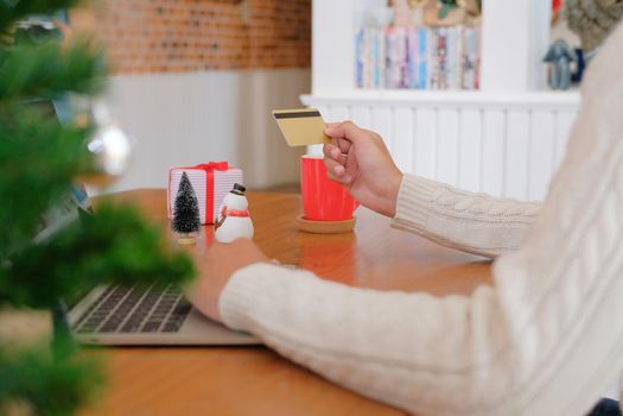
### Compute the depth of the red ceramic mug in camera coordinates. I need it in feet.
7.2 feet

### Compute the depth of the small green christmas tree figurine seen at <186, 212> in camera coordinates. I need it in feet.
6.8 feet

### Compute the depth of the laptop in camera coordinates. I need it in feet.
5.4 feet

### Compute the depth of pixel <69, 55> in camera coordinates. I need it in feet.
3.5 feet

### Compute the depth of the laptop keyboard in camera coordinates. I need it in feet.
5.5 feet

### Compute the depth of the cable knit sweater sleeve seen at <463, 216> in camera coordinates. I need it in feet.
6.5 feet

